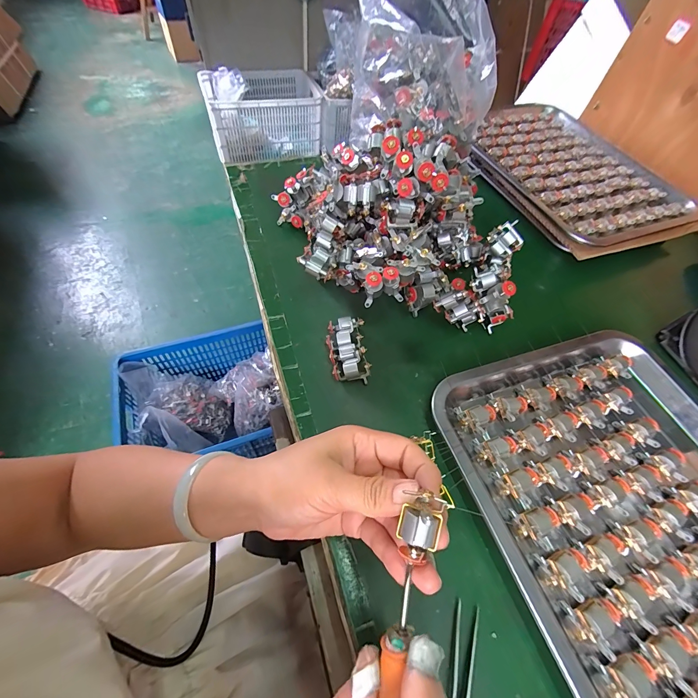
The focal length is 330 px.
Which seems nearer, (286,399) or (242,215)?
(286,399)

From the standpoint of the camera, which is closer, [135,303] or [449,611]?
[449,611]

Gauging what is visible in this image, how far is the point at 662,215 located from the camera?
0.452 metres

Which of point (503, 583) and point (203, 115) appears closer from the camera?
point (503, 583)

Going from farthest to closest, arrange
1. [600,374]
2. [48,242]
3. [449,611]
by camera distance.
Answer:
[48,242], [600,374], [449,611]

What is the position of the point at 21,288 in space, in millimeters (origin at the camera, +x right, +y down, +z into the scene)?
(-1258, -233, 1257)

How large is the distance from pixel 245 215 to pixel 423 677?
0.450 meters

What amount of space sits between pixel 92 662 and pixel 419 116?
47.5 cm

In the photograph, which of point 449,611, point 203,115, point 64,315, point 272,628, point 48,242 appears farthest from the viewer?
point 203,115

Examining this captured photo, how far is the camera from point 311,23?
1694 millimetres

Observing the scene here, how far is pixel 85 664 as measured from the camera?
0.583 feet

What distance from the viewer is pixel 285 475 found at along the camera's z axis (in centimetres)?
18.7

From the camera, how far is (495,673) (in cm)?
20.4

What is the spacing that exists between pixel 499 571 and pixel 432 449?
0.308ft

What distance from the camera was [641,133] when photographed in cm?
55.1

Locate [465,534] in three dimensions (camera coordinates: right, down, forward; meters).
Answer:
(0.087, 0.139, 0.245)

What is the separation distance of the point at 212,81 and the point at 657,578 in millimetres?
2229

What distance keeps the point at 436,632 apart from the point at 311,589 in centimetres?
9.4

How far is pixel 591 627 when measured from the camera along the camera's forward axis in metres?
0.211

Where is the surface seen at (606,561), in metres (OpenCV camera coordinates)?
(0.182, 0.151, 0.232)

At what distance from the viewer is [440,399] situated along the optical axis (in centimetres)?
28.8

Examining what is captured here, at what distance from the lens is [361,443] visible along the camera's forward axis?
0.656 ft

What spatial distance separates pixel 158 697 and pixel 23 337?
1376 millimetres
